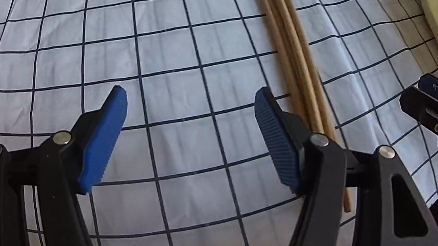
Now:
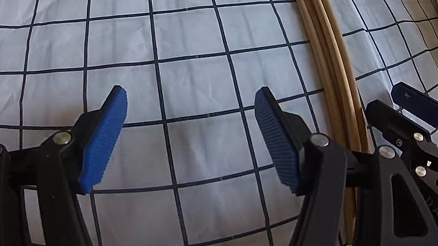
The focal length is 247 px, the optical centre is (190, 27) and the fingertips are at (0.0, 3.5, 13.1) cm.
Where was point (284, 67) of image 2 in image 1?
[252, 76]
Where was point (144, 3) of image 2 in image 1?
[130, 26]
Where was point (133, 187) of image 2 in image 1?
[122, 179]
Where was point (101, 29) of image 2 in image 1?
[94, 51]
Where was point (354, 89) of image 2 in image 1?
[319, 93]
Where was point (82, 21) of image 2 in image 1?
[79, 45]
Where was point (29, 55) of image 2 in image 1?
[36, 75]
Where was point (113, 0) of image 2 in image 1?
[104, 25]
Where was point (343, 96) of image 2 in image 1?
[307, 100]
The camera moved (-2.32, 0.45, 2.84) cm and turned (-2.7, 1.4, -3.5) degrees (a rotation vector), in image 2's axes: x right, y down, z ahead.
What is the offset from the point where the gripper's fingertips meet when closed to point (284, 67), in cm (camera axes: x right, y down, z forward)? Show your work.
In image 1: (252, 76)
Lens distortion: too large to triangulate
Estimated depth ≈ 15.8 cm
Right of the camera ≈ 6.4 cm
Down from the camera ≈ 2.7 cm
Offset = (right, down, depth) − fingertips = (6.4, 2.7, 15.8) − (0.0, 3.5, 13.1) = (6.4, -0.8, 2.7) cm
Would closing now pinch that exact spot? no
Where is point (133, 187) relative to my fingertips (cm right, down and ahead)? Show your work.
In image 1: (122, 179)
Lens distortion: too large to triangulate
Estimated depth ≈ 11.1 cm
Right of the camera ≈ -3.1 cm
Down from the camera ≈ 8.7 cm
Offset = (right, down, depth) − fingertips = (-3.1, 8.7, 11.1) − (0.0, 3.5, 13.1) = (-3.1, 5.2, -2.0) cm
Would closing now pinch that exact spot? no
